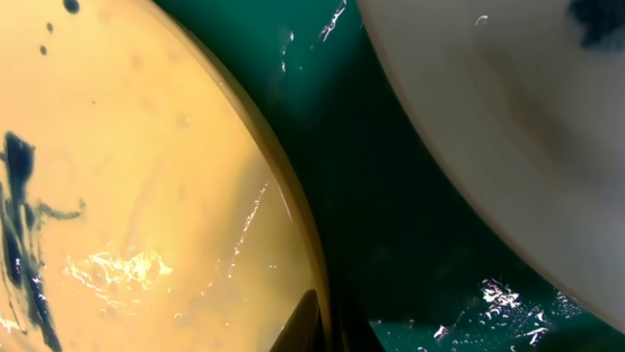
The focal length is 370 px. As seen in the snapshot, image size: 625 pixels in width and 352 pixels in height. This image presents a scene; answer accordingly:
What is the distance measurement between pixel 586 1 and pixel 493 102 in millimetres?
22

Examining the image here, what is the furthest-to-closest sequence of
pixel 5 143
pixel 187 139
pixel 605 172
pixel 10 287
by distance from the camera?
pixel 10 287
pixel 5 143
pixel 187 139
pixel 605 172

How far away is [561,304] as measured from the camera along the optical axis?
0.262 ft

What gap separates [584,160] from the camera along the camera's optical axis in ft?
0.226

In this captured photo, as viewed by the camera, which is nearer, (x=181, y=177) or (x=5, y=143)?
(x=181, y=177)

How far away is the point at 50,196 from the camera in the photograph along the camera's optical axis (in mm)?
120

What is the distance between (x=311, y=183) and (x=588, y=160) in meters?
0.058

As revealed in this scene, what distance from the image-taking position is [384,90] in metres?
0.079

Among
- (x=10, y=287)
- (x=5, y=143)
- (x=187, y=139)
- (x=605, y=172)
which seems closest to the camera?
(x=605, y=172)

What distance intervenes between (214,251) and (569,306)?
87 mm

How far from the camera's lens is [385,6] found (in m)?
0.074

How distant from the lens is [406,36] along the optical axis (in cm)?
7.4

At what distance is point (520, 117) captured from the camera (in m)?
0.071

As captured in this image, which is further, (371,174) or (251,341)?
(251,341)

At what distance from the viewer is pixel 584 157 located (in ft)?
0.226

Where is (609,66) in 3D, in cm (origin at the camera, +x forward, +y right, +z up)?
(6.3, 5.3, 2.0)

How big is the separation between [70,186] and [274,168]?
71 millimetres

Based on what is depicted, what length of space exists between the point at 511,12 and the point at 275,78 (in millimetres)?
49

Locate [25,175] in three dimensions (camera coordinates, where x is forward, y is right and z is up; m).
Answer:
(0.122, -0.093, 0.000)

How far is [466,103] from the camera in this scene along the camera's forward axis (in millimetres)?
74

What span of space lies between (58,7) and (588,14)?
0.120m

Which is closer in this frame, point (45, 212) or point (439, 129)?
point (439, 129)

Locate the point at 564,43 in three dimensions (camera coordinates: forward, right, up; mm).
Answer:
(65, 46, 24)
